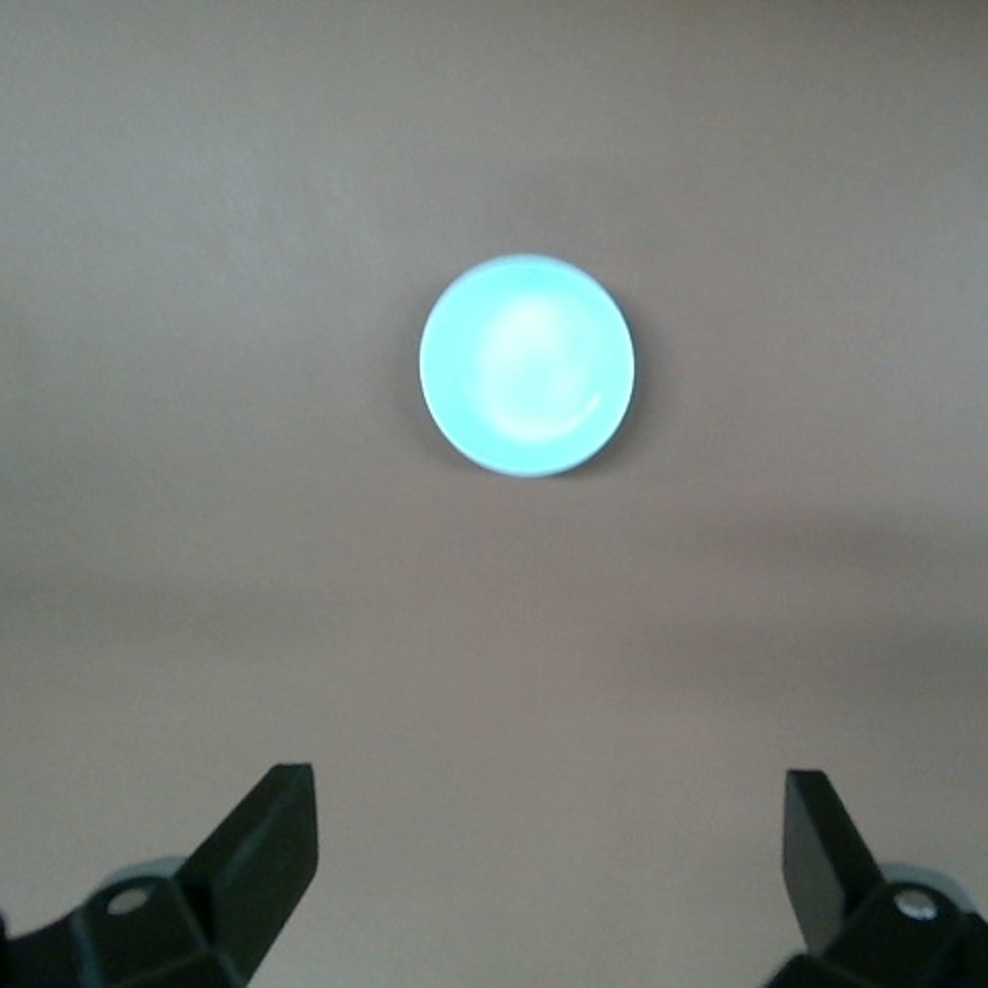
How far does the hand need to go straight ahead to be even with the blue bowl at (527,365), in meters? I'd say 0.328 m.
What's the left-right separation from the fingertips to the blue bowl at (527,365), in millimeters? For the blue bowl at (527,365): 35 mm to the left.
